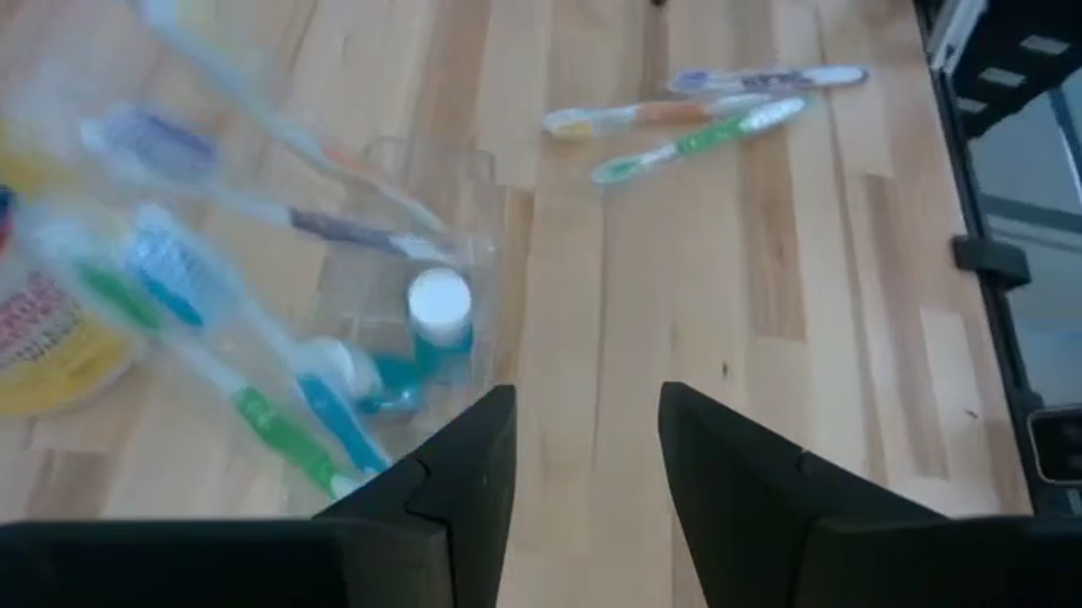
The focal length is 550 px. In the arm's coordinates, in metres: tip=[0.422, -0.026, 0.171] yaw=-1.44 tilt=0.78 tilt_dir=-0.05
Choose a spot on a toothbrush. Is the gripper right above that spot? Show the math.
Toothbrush: at (765, 117)
Spot straight below the gripper: (503, 492)
Error right in the image ≈ 0.173 m
Error up in the image ≈ 0.252 m
Image right, in the arm's axes = (cos(yaw), sin(yaw)) = (cos(-1.44), sin(-1.44)) = (0.130, -0.991)
Image up, in the arm's axes = (-sin(yaw), cos(yaw)) = (0.991, 0.130)
Move = error right × image right + error up × image up = 0.173 × (0.130, -0.991) + 0.252 × (0.991, 0.130) = (0.272, -0.139) m
New position = tip + move = (0.422, -0.026) + (0.272, -0.139) = (0.694, -0.165) m
Distance to move = √(0.272² + (-0.139)²) = 0.305 m
Lined up (within 0.02 m)? 0.305 ≥ 0.02, so no
